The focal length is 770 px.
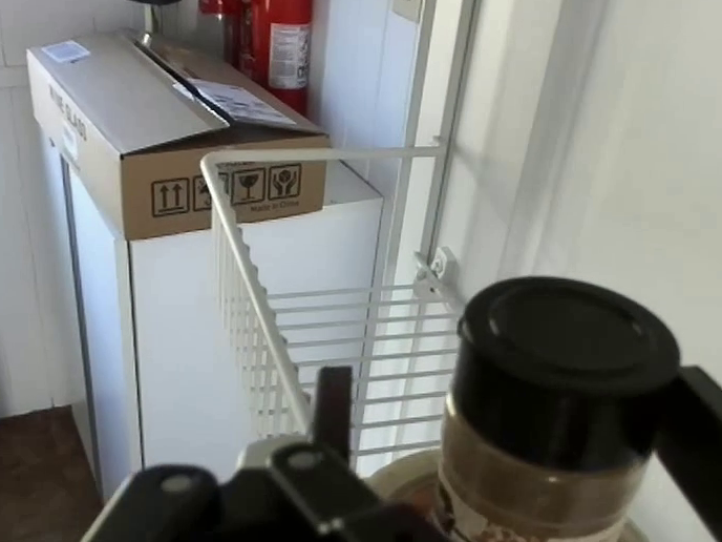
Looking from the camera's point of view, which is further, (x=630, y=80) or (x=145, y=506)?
(x=630, y=80)

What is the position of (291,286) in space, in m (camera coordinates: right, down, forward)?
(-0.098, 0.022, 1.082)

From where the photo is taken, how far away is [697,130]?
0.252 meters

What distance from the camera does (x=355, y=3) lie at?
1104 mm

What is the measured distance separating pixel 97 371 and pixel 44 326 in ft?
1.325

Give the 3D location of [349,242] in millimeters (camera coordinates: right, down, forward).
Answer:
(-15, -40, 1097)

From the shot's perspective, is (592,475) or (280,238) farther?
(280,238)

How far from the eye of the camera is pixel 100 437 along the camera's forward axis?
1.320m

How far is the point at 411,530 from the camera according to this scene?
0.308 ft

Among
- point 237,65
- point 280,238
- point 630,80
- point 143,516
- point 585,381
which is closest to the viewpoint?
point 143,516

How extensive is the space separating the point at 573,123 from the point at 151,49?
971 mm

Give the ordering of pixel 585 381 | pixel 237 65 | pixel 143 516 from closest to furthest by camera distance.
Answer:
pixel 143 516 → pixel 585 381 → pixel 237 65

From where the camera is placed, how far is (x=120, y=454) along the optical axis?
46.04 inches

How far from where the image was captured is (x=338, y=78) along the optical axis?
46.83 inches

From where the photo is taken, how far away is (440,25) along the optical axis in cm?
36.4

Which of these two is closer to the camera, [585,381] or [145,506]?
[145,506]

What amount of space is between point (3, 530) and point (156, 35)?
0.941 m

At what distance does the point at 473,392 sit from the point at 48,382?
5.427 feet

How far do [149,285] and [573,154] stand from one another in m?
0.758

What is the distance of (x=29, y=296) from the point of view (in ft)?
4.987

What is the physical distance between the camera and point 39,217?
1451mm

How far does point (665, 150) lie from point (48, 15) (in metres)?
1.264

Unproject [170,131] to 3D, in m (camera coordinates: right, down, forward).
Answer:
(-0.225, -0.164, 0.922)
